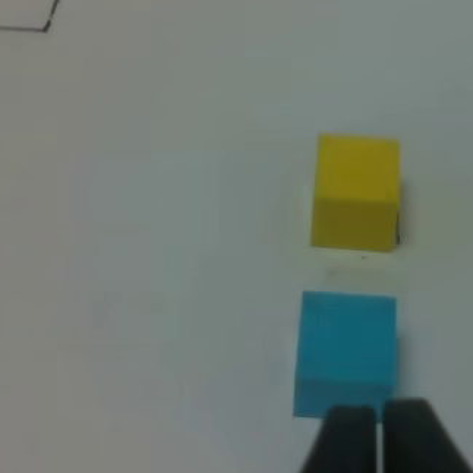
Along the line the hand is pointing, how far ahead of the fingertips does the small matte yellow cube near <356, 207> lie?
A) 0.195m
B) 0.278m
B
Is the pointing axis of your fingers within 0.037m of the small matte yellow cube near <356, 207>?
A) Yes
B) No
B
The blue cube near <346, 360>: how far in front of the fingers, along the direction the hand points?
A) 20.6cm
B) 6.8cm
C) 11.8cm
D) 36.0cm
A
